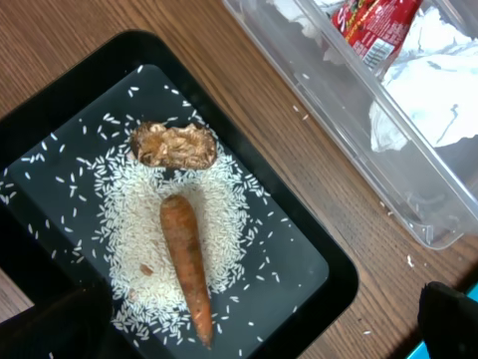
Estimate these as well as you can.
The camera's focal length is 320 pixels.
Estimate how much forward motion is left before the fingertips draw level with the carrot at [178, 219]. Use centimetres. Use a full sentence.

The forward offset of the carrot at [178, 219] from the gripper's fingertips along the approach axis is 13.3 centimetres.

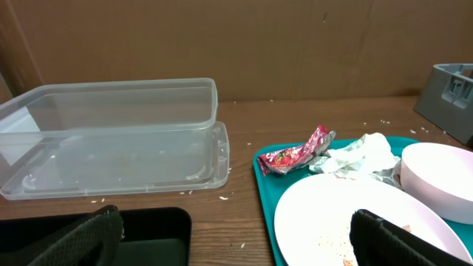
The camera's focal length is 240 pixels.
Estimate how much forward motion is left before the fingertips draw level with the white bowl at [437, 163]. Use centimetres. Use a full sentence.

The forward offset of the white bowl at [437, 163] from the gripper's fingertips along the approach axis is 22.1 centimetres.

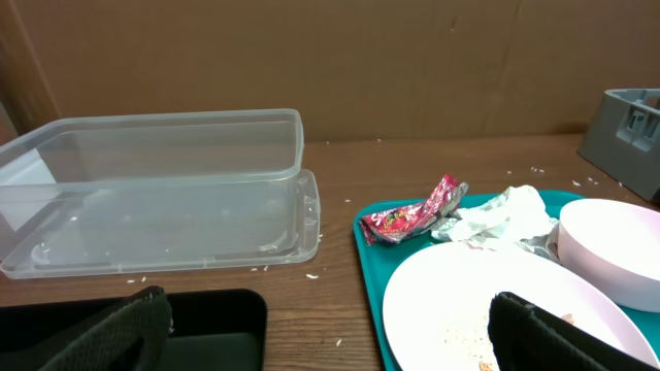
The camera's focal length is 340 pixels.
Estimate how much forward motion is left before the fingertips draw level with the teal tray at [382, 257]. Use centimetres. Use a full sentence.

The forward offset of the teal tray at [382, 257] from the gripper's fingertips along the approach axis is 20.9 centimetres.

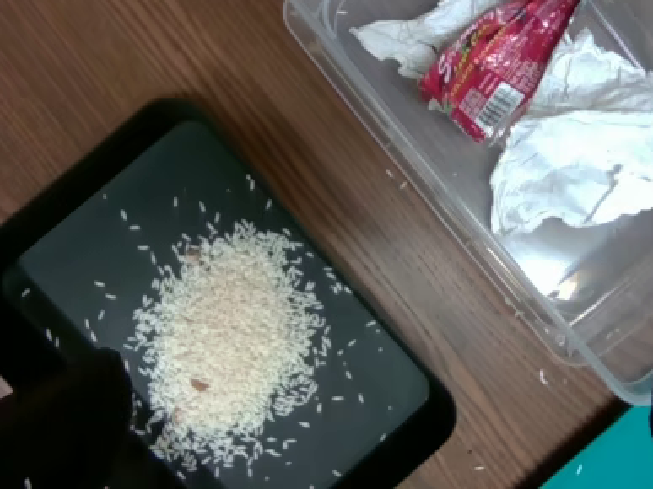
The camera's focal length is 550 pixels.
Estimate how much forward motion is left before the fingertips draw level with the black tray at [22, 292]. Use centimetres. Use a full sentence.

The forward offset of the black tray at [22, 292] from the gripper's fingertips along the approach axis is 20.8 centimetres.

